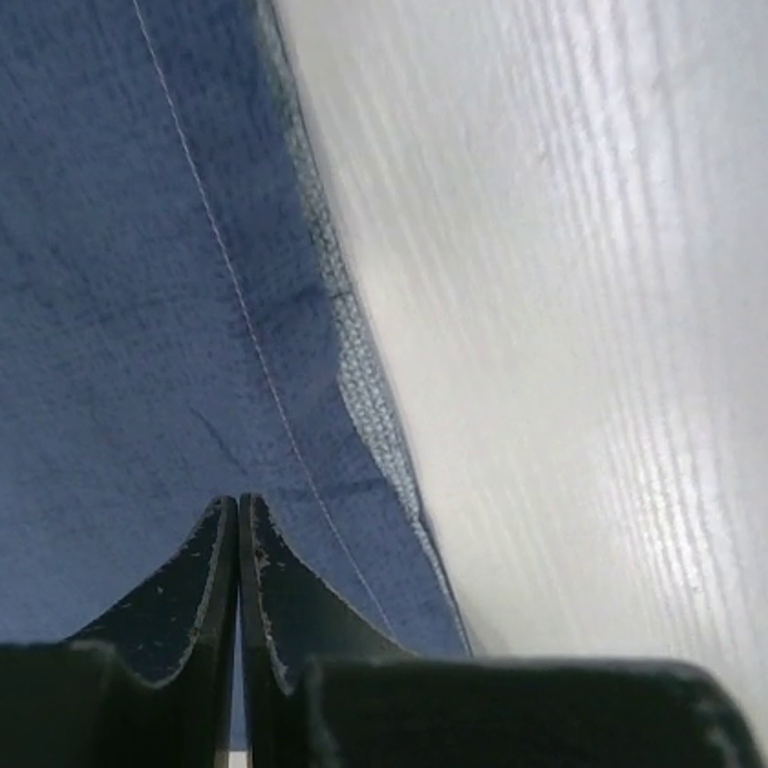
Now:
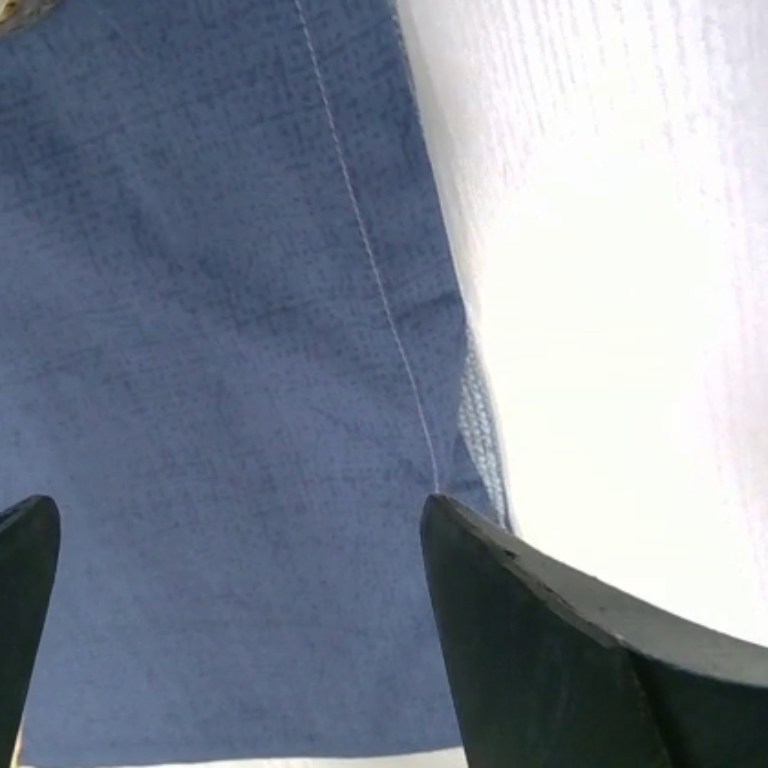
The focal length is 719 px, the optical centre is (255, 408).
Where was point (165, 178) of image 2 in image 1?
out of view
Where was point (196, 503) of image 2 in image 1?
[88, 510]
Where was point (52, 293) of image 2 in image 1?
out of view
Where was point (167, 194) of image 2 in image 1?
[1, 175]
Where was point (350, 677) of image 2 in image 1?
hidden
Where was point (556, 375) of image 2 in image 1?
[462, 363]
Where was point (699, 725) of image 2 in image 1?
on the gripper
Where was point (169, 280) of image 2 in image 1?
[19, 273]
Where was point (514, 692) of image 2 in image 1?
on the gripper
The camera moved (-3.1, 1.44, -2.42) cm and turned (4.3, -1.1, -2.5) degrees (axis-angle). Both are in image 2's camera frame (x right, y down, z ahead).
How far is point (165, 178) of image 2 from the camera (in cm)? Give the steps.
In image 1: out of view, so can't triangulate
Depth by eye ≈ 20.0 cm
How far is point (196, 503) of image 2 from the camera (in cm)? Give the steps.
In image 1: (88, 510)
Lens distortion: small
Without the rotation = (88, 510) rotated by (-4.3, 1.1, 2.5) degrees = (95, 558)
Shift in x = 95 - 196 = -101 px
Pixels from centre = 95 - 255 = -160 px
Depth = (focal length · move right - pixels from centre · move ahead) / shift = (719 · (-3.1) - (-160) · (-2.42)) / (-101) = (-2228.9 - 387.2) / (-101) = -2616.1 / (-101) = 25.9 cm
